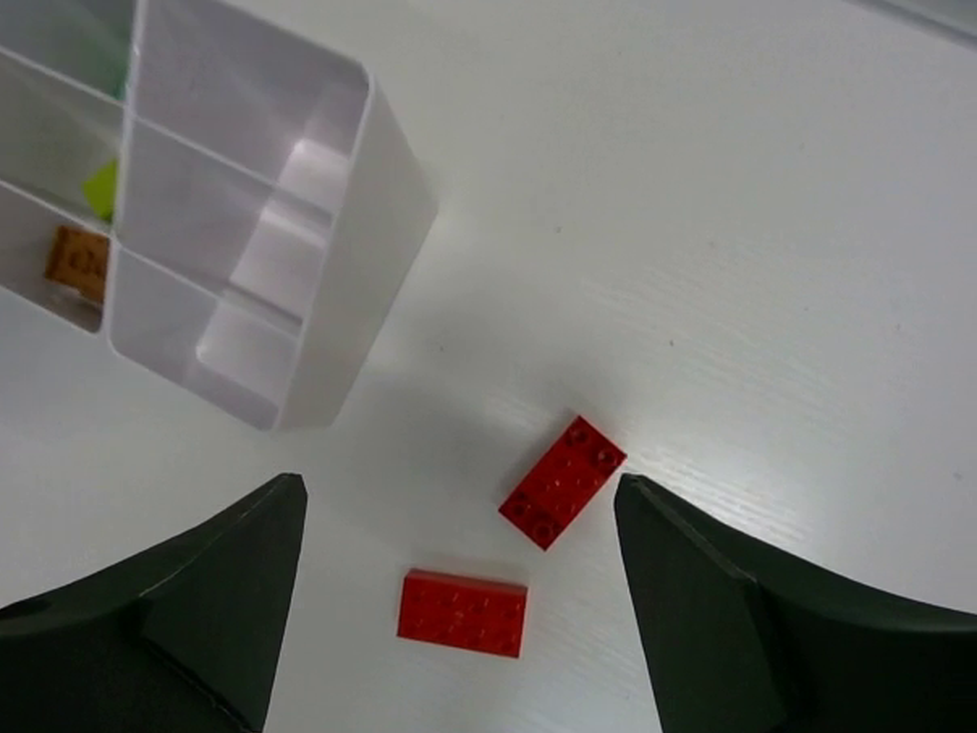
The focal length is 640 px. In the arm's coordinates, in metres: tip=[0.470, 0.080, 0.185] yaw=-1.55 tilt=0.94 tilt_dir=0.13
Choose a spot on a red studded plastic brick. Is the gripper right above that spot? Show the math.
Red studded plastic brick: at (450, 610)
Spot straight below the gripper: (514, 465)
Gap right in the image ≈ -0.032 m
Gap up in the image ≈ -0.072 m
Image right, in the arm's axes = (cos(yaw), sin(yaw)) = (cos(-1.55), sin(-1.55)) = (0.021, -1.000)
Image up, in the arm's axes = (-sin(yaw), cos(yaw)) = (1.000, 0.021)
Move = gap right × image right + gap up × image up = -0.032 × (0.021, -1.000) + (-0.072) × (1.000, 0.021) = (-0.073, 0.030) m
Target = tip + move = (0.470, 0.080) + (-0.073, 0.030) = (0.397, 0.110) m
Distance to move = √((-0.073)² + 0.030²) = 0.079 m
Lined up (within 0.02 m)? 0.079 ≥ 0.02, so no
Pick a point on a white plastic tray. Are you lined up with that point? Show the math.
White plastic tray: at (277, 209)
Spot straight below the gripper: (514, 465)
Gap right in the image ≈ -0.129 m
Gap up in the image ≈ 0.142 m
Image right, in the arm's axes = (cos(yaw), sin(yaw)) = (cos(-1.55), sin(-1.55)) = (0.021, -1.000)
Image up, in the arm's axes = (-sin(yaw), cos(yaw)) = (1.000, 0.021)
Move = gap right × image right + gap up × image up = -0.129 × (0.021, -1.000) + 0.142 × (1.000, 0.021) = (0.139, 0.132) m
Target = tip + move = (0.470, 0.080) + (0.139, 0.132) = (0.609, 0.212) m
Distance to move = √(0.139² + 0.132²) = 0.192 m
Lined up (within 0.02 m)? 0.192 ≥ 0.02, so no
